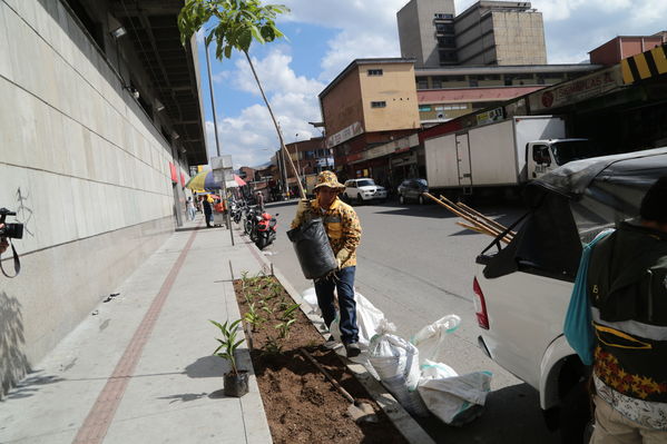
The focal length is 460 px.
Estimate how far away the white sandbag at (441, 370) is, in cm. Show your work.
Endpoints: (420, 374), (458, 374)
Real size ≈ 28.9 cm
Size in the image = 458 − 420 = 38 px
Distance from the camera = focal length × real size ÷ size in the image = 460 × 28.9 ÷ 38 = 349.8 cm
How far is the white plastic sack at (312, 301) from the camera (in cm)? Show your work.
Endpoints: (312, 286), (319, 315)
Real size ≈ 39.0 cm
Size in the image = √((319 − 312)² + (315 − 286)²) = 30 px
Distance from the camera = focal length × real size ÷ size in the image = 460 × 39.0 ÷ 30 = 598.0 cm
